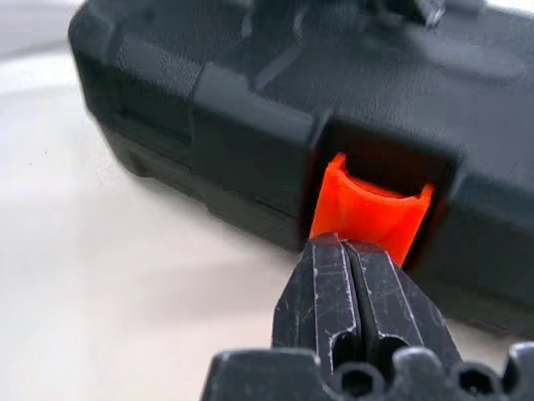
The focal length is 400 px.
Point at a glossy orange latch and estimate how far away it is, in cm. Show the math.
Pixel: (370, 211)
Edge pixels: (320, 194), (419, 228)
Span in pixels = √((419 − 320)² + (228 − 194)²) = 105 px
Physical span ≈ 2.7 cm
Distance from the camera = focal length × physical span / span in pixels = 400 × 2.7 / 105 = 10.3 cm
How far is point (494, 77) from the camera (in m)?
0.124
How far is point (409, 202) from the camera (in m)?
0.094
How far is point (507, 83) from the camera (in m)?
0.122
